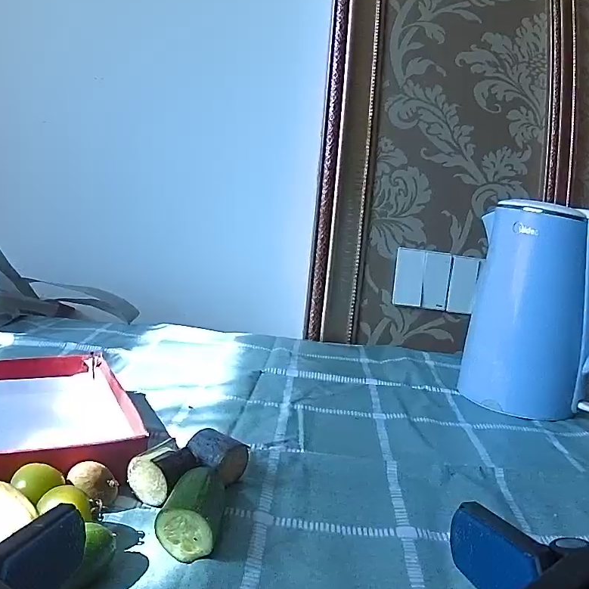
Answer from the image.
- Comparing closeness to the camera, which of these claims is accurate: the blue kettle is nearer or the cucumber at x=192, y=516 is nearer?
- The cucumber is nearer
- To carry the blue kettle over to the cucumber, should the arm head toward the left side of the frame?
- Yes
- If this photo were flipped top-to-bottom, would the cucumber be to the right or left of the blue kettle?
- Left
- Does the cucumber fail to be nearer the camera than the blue kettle?
- No
